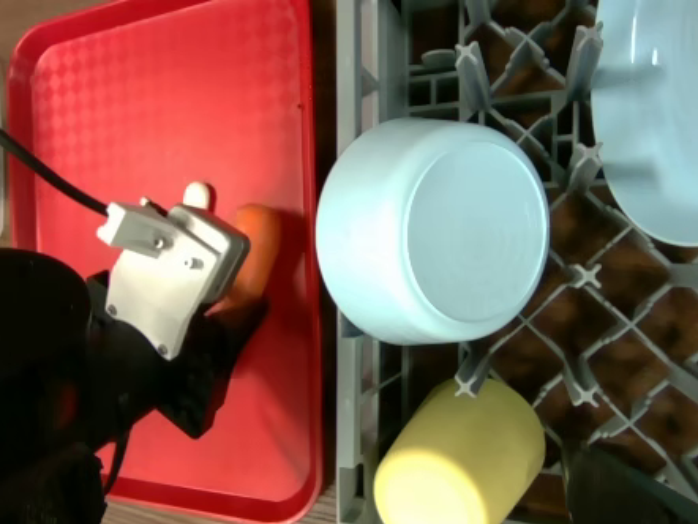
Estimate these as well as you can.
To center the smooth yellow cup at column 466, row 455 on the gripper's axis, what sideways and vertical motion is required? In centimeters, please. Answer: 6.1 cm right, 9.8 cm down
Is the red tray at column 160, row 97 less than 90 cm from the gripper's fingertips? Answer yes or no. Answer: yes
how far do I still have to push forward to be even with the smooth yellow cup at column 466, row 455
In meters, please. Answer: approx. 0.108 m
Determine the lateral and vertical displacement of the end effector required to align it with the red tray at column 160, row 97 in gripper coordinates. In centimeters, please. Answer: 14.2 cm left, 3.7 cm up
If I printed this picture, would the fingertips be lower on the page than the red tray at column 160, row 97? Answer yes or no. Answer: yes
